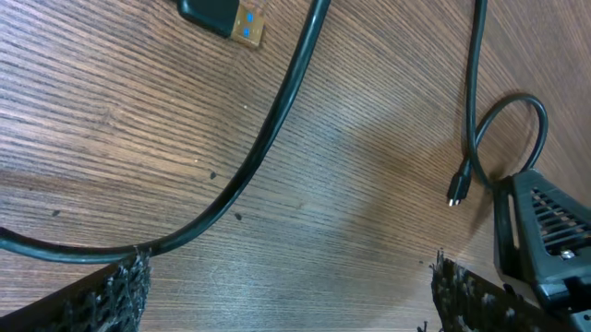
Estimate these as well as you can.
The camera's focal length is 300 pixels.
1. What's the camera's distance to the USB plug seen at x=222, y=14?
4.4 inches.
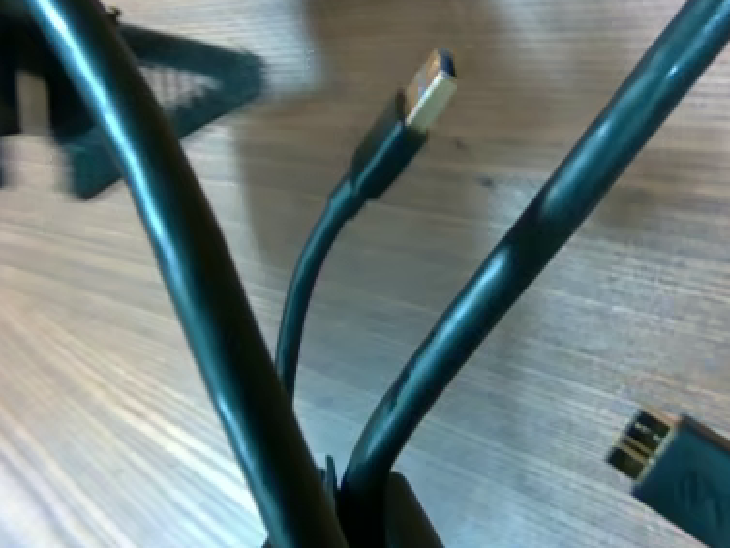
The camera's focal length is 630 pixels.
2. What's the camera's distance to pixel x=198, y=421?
11.0 inches.
